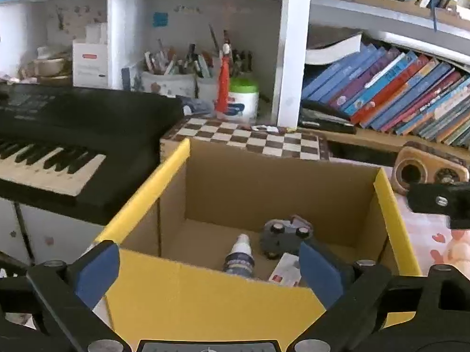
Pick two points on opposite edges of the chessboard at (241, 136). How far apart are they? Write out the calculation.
True span ≈ 27.9 cm
Opposite edges: (174, 126), (328, 149)
Span in pixels = √((328 − 174)² + (149 − 126)²) = 156 px
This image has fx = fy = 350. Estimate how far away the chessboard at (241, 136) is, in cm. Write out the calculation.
Depth = focal length × true span ÷ span in pixels = 350 × 27.9 ÷ 156 = 62.6 cm
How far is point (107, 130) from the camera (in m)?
0.624
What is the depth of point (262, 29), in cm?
85.8
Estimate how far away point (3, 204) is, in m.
1.033
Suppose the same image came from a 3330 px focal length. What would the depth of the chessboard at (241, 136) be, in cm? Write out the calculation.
Depth = focal length × true span ÷ span in pixels = 3330 × 27.9 ÷ 156 = 595.6 cm
